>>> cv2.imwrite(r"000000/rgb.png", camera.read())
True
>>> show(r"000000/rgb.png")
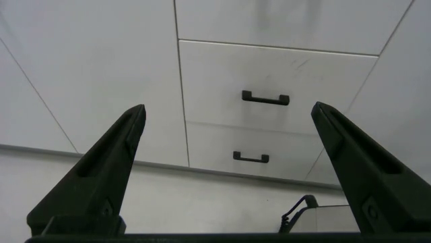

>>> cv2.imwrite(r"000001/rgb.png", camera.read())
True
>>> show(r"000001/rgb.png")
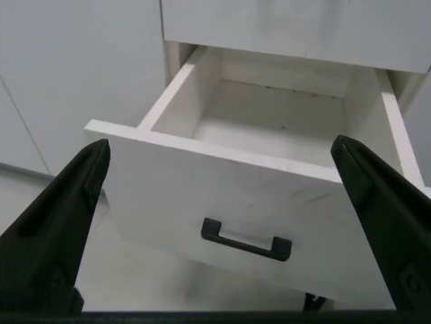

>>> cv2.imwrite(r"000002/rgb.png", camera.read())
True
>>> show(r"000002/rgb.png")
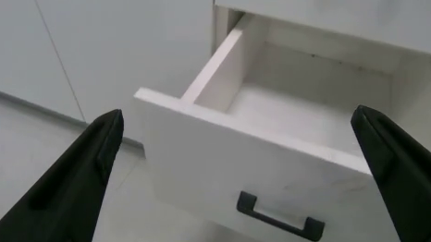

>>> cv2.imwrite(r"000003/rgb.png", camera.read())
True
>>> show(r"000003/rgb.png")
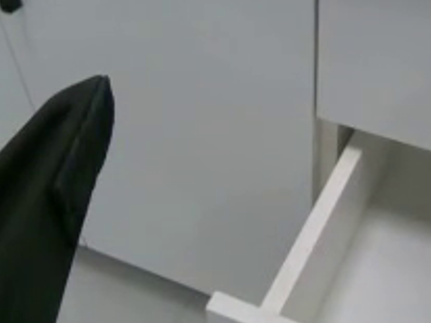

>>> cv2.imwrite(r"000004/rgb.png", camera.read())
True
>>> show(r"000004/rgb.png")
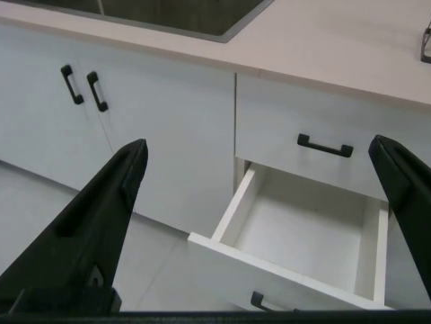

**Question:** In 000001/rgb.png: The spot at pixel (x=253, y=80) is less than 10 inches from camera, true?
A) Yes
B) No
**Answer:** B

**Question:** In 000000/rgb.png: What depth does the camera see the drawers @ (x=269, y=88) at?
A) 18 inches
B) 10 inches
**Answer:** A

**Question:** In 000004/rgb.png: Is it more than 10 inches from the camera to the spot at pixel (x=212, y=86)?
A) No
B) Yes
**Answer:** B

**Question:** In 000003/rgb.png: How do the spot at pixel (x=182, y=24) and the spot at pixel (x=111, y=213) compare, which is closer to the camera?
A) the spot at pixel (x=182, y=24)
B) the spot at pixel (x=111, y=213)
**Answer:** A

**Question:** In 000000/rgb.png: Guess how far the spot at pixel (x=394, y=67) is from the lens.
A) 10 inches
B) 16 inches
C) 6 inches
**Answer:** B

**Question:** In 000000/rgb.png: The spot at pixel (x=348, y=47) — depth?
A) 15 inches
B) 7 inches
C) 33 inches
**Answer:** A

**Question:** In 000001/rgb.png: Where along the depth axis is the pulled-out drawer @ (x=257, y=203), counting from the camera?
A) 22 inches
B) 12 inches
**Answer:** B

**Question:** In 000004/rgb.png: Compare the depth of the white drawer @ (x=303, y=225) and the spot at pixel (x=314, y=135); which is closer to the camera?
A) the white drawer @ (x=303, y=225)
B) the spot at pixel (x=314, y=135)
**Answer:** B

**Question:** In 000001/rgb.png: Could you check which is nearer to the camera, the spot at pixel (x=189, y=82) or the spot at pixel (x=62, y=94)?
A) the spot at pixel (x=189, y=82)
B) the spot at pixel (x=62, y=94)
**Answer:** A

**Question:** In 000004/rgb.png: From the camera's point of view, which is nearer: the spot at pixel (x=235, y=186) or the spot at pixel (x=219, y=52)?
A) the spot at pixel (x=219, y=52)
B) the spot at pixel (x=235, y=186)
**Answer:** A

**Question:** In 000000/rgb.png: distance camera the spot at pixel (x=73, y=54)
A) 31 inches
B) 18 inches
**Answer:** B

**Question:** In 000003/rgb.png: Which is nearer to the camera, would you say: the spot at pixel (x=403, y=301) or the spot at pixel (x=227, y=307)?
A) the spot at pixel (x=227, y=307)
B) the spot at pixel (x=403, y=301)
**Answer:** A

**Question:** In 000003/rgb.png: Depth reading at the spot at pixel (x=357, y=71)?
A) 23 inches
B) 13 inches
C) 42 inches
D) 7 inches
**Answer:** A

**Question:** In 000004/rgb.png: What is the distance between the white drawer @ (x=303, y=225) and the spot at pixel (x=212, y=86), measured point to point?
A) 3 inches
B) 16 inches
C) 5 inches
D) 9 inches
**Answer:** B

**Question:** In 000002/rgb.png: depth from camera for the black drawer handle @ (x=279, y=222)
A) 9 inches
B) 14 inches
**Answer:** B

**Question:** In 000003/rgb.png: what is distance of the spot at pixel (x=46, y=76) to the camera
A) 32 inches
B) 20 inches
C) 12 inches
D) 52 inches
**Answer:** A

